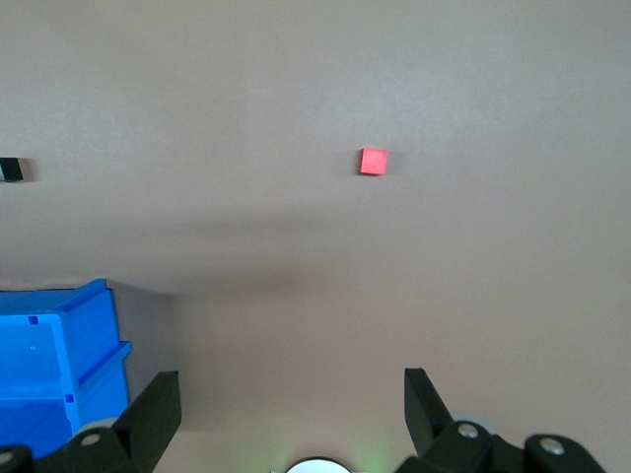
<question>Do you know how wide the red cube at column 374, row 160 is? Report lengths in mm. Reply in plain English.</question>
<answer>Edge to edge, the red cube at column 374, row 160 spans 42 millimetres.</answer>
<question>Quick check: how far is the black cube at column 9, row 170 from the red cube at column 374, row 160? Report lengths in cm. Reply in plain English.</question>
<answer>The direct distance between the black cube at column 9, row 170 and the red cube at column 374, row 160 works out to 56.4 centimetres.</answer>
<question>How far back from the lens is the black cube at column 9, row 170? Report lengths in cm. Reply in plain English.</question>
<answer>In this image, the depth of the black cube at column 9, row 170 is roughly 59.0 centimetres.</answer>
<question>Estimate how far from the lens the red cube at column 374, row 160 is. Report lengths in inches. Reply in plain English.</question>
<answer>The red cube at column 374, row 160 sits 21.8 inches from the camera.</answer>
